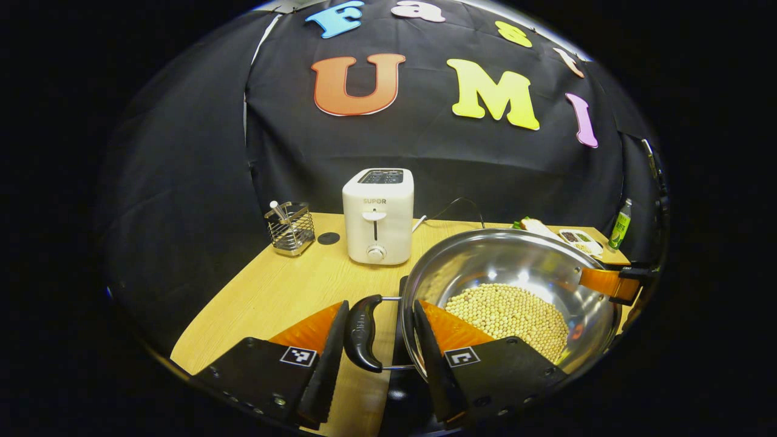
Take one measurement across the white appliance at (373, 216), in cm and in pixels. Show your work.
Real span ≈ 12.0 cm
Opposite edges: (345, 216), (412, 216)
Apparent span = 412 - 345 = 67 px
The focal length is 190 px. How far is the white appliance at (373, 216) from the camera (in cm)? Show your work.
Depth = focal length · real span / apparent span = 190 · 12.0 / 67 = 34.0 cm
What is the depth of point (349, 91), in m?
0.510
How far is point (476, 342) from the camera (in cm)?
7.4
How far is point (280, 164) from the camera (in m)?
0.614
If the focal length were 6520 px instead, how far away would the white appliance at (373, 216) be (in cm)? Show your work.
Depth = focal length · real span / apparent span = 6520 · 12.0 / 67 = 1167.8 cm
